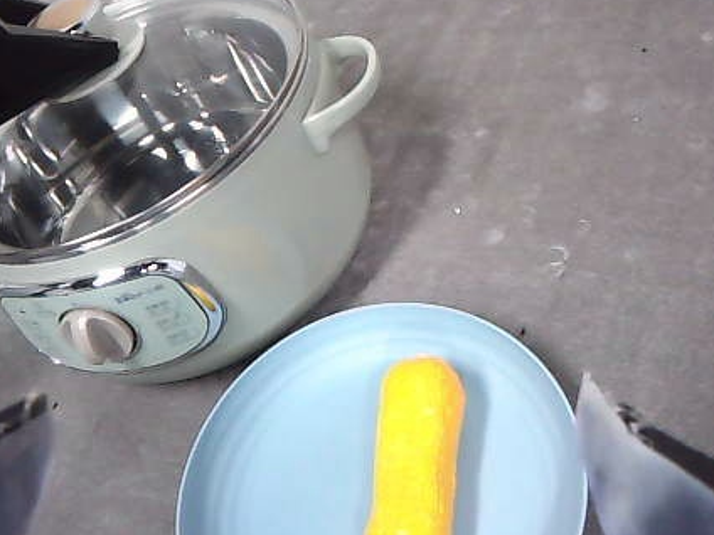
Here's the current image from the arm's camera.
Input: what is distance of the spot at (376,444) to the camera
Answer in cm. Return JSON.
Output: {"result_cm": 39.4}
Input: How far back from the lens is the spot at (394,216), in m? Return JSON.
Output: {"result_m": 0.505}
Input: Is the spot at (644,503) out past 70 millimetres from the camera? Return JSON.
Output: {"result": true}
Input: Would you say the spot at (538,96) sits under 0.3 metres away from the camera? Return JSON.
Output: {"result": false}
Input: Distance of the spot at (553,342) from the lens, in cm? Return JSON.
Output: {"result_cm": 40.8}
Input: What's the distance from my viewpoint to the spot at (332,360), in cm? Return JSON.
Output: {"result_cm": 43.0}
